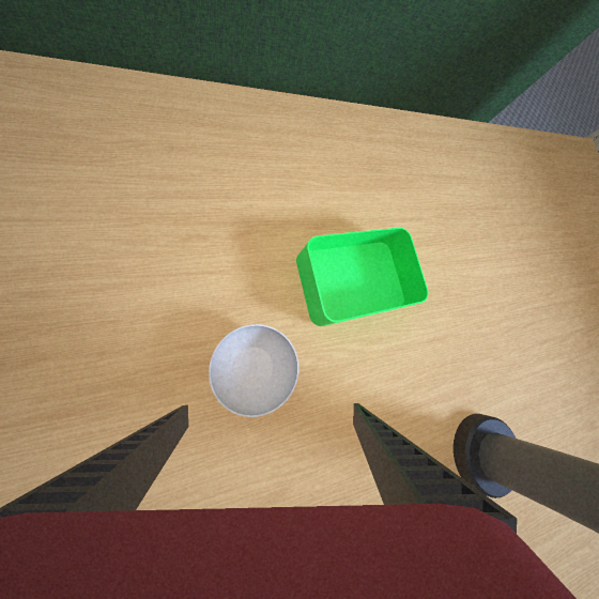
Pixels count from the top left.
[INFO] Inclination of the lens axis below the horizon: 69°
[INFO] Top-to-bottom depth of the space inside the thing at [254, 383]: 27 millimeters
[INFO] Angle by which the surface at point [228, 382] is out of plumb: 51°
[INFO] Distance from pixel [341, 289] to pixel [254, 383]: 149 millimeters
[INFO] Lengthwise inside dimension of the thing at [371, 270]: 135 millimeters
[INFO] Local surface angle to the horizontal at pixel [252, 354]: 0°
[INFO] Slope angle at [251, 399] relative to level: 43°
